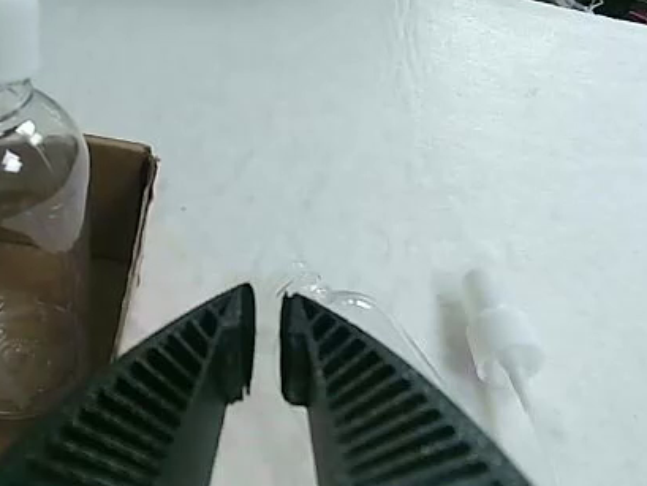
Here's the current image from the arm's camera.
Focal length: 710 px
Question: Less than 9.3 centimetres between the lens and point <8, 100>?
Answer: no

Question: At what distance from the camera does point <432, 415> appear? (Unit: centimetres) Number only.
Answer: 10.0

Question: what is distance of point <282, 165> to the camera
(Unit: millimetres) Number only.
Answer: 310

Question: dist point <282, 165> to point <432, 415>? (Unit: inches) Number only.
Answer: 8.6

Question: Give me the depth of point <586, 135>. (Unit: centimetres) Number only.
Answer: 37.9

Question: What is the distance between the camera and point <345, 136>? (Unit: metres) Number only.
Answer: 0.333

